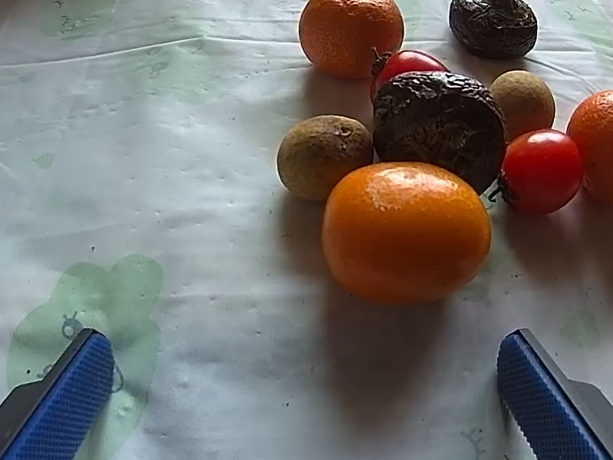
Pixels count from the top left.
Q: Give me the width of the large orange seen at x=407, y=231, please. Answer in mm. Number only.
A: 39
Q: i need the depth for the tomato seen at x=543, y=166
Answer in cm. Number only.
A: 12.4
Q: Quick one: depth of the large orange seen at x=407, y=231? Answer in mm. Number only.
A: 100
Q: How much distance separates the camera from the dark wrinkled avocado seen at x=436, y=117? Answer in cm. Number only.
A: 11.6
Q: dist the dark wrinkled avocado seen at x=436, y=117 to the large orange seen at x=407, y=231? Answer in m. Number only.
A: 0.035
